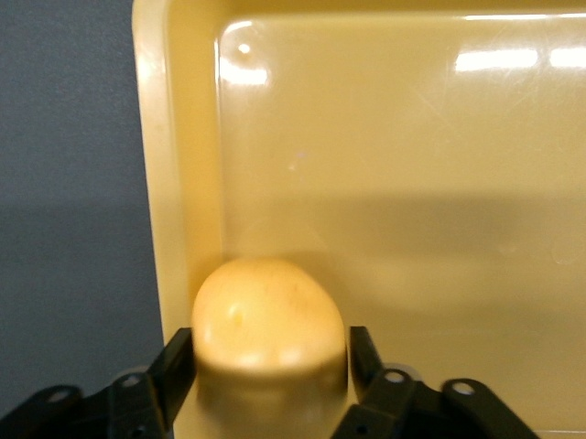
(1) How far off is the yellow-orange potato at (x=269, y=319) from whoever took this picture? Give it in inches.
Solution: About 5.3 inches.
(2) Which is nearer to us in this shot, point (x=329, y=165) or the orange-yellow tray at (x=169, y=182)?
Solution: The orange-yellow tray at (x=169, y=182).
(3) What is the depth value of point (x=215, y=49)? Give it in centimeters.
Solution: About 16.0 centimeters.
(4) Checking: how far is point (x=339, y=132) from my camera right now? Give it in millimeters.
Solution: About 169 millimeters.
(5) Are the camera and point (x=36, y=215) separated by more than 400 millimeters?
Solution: No.
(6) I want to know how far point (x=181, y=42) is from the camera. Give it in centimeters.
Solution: About 14.3 centimeters.
